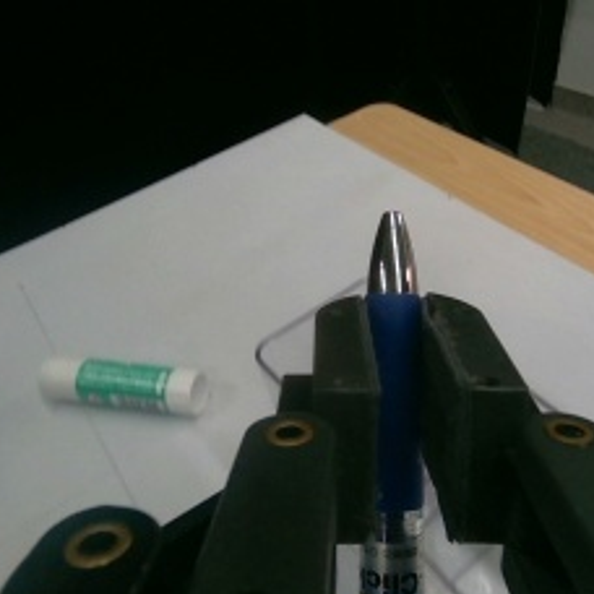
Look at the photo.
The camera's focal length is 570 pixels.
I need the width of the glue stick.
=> 2.5 centimetres
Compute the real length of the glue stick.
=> 9.8 centimetres
